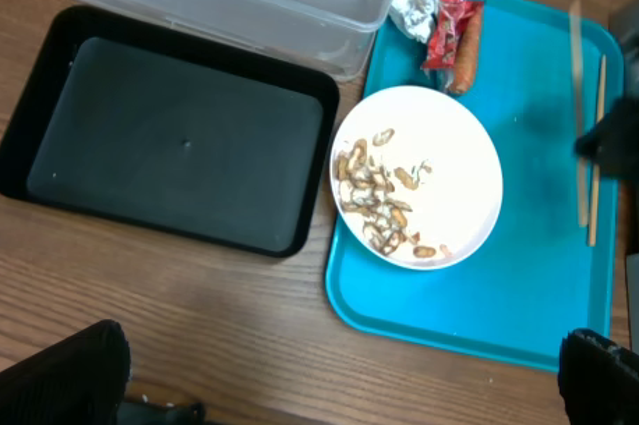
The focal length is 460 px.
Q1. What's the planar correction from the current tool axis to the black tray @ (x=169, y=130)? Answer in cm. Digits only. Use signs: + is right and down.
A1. (-17.2, 7.2)

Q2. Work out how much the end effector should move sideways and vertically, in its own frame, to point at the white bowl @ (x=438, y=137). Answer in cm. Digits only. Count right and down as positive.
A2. (9.7, 9.0)

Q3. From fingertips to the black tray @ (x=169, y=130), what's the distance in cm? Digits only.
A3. 39.6

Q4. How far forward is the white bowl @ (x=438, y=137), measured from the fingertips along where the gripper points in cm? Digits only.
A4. 38.0

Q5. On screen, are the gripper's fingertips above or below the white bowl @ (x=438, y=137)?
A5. below

